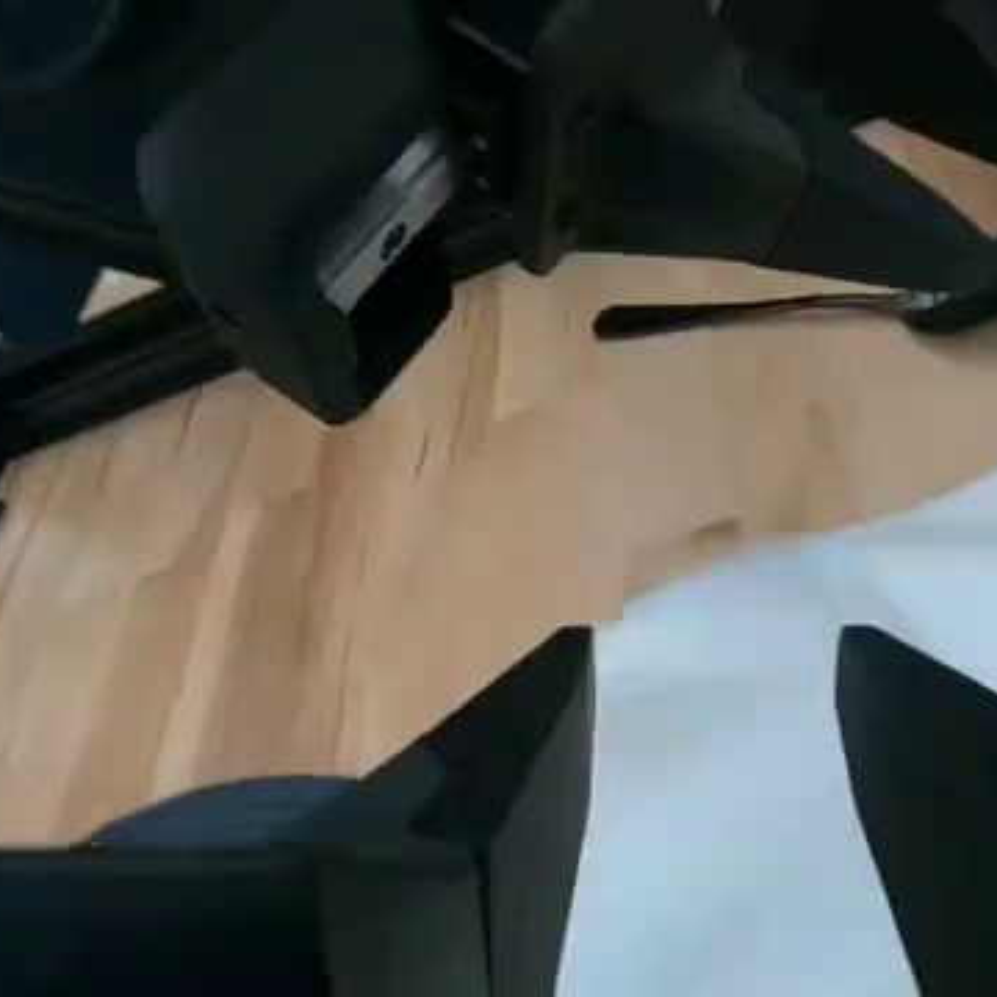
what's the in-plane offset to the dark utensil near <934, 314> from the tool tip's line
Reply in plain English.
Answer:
Go 0.086m to the right and 0.012m up.
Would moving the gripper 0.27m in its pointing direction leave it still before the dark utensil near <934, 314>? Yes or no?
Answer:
No
